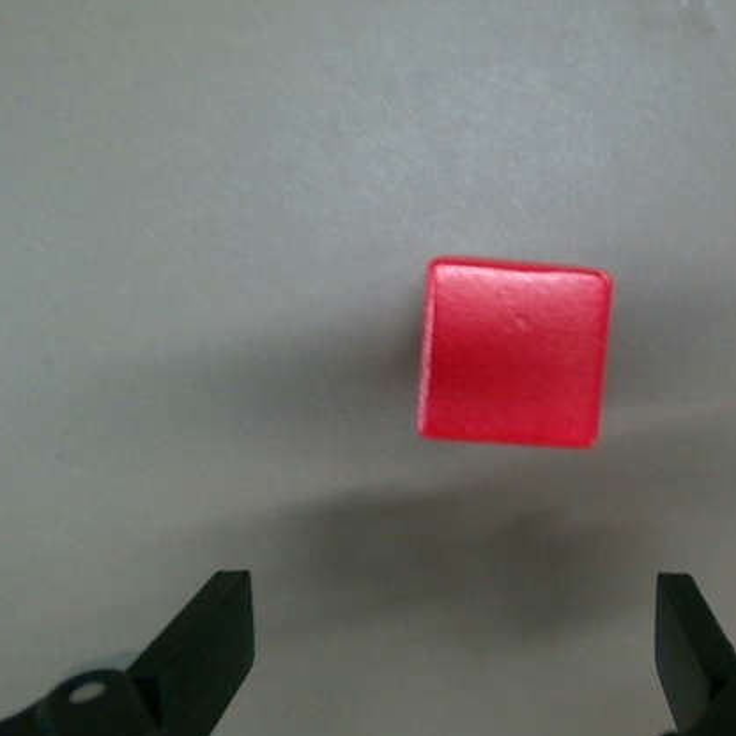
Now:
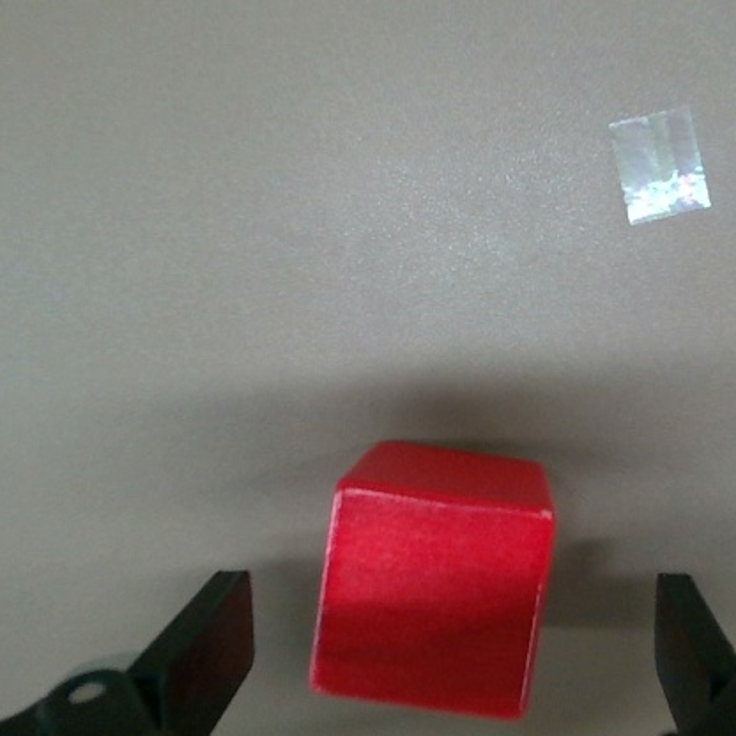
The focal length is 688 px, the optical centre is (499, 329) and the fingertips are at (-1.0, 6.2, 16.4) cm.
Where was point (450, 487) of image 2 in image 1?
[521, 265]
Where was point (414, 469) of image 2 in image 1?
[491, 257]
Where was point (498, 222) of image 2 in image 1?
[532, 53]
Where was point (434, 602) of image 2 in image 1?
[517, 355]
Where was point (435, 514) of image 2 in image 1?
[514, 281]
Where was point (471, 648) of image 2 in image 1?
[549, 393]
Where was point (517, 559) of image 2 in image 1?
[584, 316]
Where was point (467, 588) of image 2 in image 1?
[542, 342]
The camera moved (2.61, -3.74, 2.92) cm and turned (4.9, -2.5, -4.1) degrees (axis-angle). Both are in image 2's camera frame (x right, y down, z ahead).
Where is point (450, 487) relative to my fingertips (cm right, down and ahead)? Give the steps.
In image 1: (521, 265)
Lens distortion: small
Corrected for the turn = (521, 265) rotated by (-4.9, 2.5, 4.1) degrees = (553, 327)
Parallax in y = 327 - 487 = -160 px
Pixels from centre = 327 - 329 = -2 px
Depth = (focal length × move down - pixels from centre × move ahead) / parallax = (688 × (-3.74) - (-2) × 2.92) / (-160) = (-2573.12 - (-5.84)) / (-160) = -2567.28 / (-160) = 16.0 cm
Right of the camera = (x - centre x) × depth / focal length = (450 - 499) × 16.0 / 688 = -1.1 cm
Down from the camera = (y - centre y) × depth / focal length = (487 - 329) × 16.0 / 688 = 3.7 cm
From the fingertips = (right, down, depth) - fingertips = (-1.1, 3.7, 16.0) - (-1.0, 6.2, 16.4) = (-0.1, -2.5, -0.4) cm
Between the fingers? no
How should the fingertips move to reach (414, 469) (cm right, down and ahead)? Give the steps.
In image 1: (491, 257)
Lens distortion: small
Corrected for the turn = (491, 257) rotated by (-4.9, 2.5, 4.1) degrees = (524, 317)
Parallax in y = 317 - 469 = -152 px
Pixels from centre = 317 - 329 = -12 px
Depth = (focal length × move down - pixels from centre × move ahead) / parallax = (688 × (-3.74) - (-12) × 2.92) / (-152) = (-2573.12 - (-35.04)) / (-152) = -2538.08 / (-152) = 16.7 cm
Right of the camera = (x - centre x) × depth / focal length = (414 - 499) × 16.7 / 688 = -2.1 cm
Down from the camera = (y - centre y) × depth / focal length = (469 - 329) × 16.7 / 688 = 3.4 cm
From the fingertips = (right, down, depth) - fingertips = (-2.1, 3.4, 16.7) - (-1.0, 6.2, 16.4) = (-1.1, -2.8, 0.3) cm
Between the fingers? no
